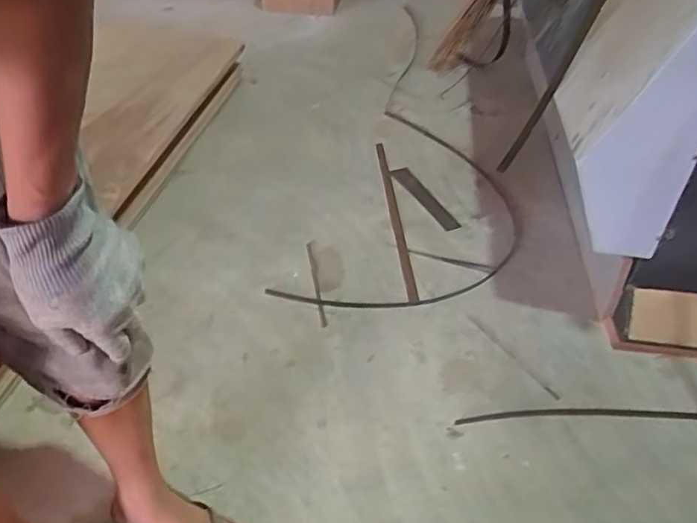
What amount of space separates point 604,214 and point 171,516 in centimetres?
97.0

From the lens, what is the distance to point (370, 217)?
144.6 cm

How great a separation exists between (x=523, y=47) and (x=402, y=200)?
35.91 inches

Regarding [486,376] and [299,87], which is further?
[299,87]

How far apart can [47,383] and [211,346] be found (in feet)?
1.56

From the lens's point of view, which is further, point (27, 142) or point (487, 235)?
point (487, 235)

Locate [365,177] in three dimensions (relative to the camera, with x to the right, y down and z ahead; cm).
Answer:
(4.5, -22.1, 157.1)

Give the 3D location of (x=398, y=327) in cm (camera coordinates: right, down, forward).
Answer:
(9.7, 12.8, 115.5)

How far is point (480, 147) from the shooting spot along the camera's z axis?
5.559ft

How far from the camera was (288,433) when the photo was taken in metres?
0.96

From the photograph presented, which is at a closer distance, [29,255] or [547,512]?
[29,255]

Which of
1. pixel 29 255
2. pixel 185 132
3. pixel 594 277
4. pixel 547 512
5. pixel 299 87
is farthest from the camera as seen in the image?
pixel 299 87

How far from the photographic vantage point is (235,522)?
82.4 cm

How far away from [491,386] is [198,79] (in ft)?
3.75

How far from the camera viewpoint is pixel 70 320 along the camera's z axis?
0.47 m

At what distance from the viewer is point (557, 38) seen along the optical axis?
1.22 metres

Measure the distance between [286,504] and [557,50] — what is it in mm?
987

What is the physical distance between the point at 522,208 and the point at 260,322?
0.72m

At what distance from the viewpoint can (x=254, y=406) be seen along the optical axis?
1.00 m

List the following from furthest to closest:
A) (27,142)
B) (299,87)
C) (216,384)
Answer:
(299,87)
(216,384)
(27,142)

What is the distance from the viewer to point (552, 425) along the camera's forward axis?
1003 millimetres

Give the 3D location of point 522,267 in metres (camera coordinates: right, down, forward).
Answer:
(0.395, 0.013, 1.348)

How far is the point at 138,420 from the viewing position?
0.70 metres
